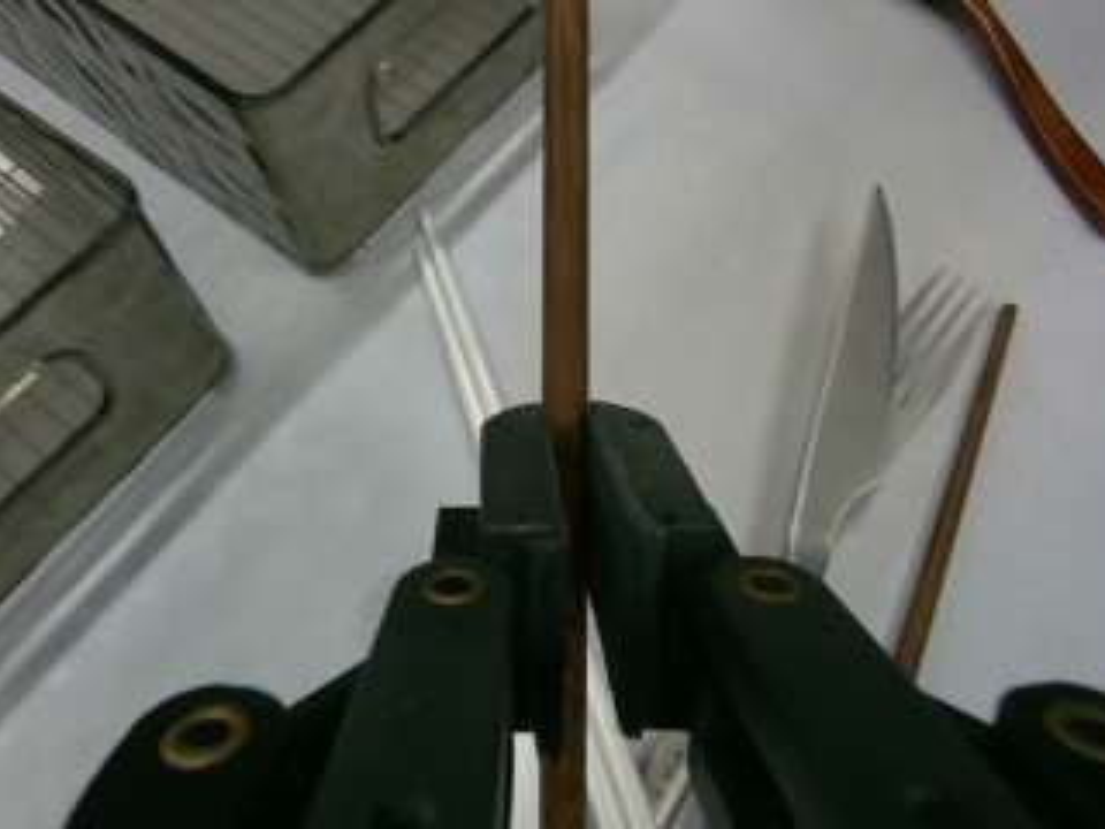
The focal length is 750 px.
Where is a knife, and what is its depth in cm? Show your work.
Position in the image: (837, 478)
Edge pixels: (827, 375), (891, 390)
Span in pixels = √((891 - 827)² + (390 - 375)²) = 66 px
Real span ≈ 1.8 cm
Depth = focal length × real span / span in pixels = 750 × 1.8 / 66 = 20.5 cm
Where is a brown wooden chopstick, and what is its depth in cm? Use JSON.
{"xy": [916, 620], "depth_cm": 20.2}
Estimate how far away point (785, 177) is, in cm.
26.0
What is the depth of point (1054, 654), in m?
0.20
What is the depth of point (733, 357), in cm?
23.5
